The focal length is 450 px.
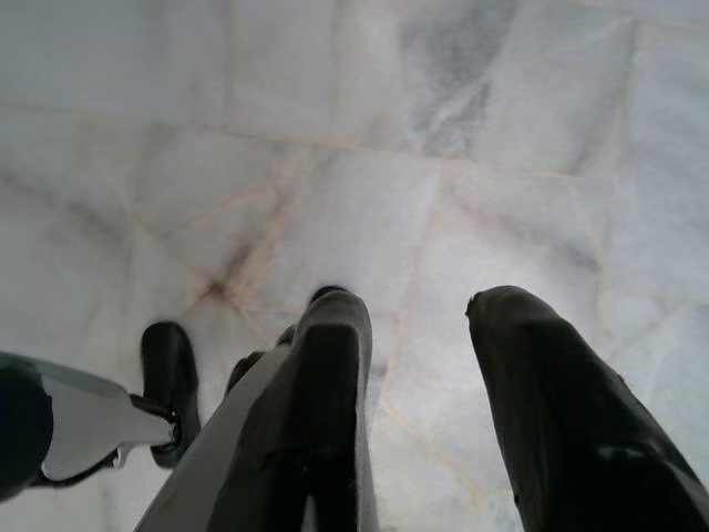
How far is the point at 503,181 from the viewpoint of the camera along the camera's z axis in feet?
2.105

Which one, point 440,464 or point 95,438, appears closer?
point 95,438

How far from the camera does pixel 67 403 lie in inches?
13.32

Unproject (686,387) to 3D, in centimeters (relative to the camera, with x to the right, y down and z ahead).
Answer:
(48.9, 18.6, 65.8)

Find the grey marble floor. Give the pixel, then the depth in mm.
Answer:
[366,134], 631 mm

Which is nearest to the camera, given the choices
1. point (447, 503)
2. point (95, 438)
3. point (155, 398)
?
point (95, 438)

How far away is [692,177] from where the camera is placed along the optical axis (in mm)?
657

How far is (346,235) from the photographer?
0.634 m

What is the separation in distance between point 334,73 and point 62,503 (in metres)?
0.721

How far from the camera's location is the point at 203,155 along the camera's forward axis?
622 mm

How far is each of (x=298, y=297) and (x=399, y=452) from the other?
267mm

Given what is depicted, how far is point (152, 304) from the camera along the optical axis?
62.6 centimetres

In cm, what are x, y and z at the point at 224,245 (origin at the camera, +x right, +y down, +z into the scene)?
(-18.3, -2.2, 62.7)

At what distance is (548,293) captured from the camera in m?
0.648

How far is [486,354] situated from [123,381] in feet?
2.171

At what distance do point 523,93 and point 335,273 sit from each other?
14.72 inches

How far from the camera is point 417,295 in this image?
0.640 m

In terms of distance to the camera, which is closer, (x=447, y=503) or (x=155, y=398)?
(x=155, y=398)
